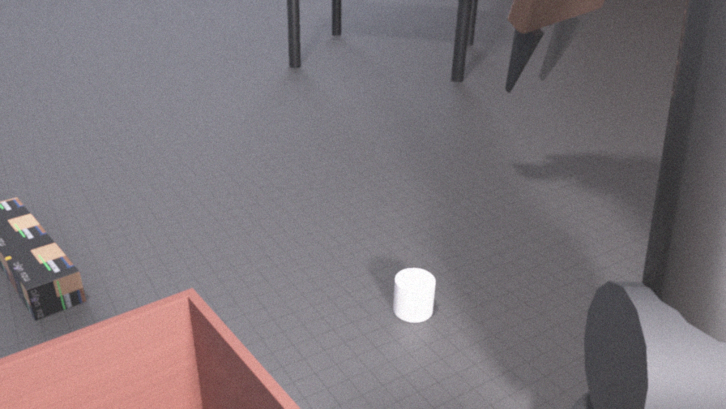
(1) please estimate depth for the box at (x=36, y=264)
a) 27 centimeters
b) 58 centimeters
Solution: b)
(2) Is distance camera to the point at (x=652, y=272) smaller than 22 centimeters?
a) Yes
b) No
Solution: b)
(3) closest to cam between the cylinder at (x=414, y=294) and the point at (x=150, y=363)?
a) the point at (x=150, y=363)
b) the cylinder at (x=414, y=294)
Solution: a)
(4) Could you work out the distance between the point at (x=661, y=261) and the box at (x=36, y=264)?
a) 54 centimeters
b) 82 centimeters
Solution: a)
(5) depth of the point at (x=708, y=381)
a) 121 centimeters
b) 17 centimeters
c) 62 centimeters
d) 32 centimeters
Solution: d)
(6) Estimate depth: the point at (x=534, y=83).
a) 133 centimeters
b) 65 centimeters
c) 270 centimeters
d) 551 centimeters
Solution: a)
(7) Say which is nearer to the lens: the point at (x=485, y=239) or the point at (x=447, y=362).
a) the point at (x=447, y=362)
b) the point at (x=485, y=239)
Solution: a)
